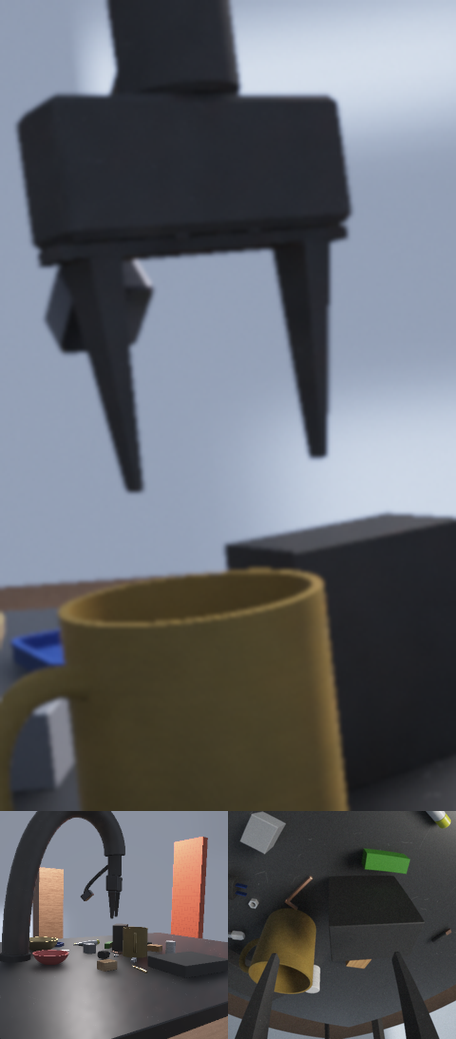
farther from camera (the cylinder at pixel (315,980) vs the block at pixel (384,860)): The cylinder.
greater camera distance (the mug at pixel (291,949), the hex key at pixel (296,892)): The hex key.
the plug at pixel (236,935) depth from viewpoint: 243 millimetres.
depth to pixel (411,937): 145 millimetres.
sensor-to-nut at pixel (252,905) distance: 215 millimetres.
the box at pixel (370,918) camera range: 137 millimetres.
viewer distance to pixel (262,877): 191 millimetres.
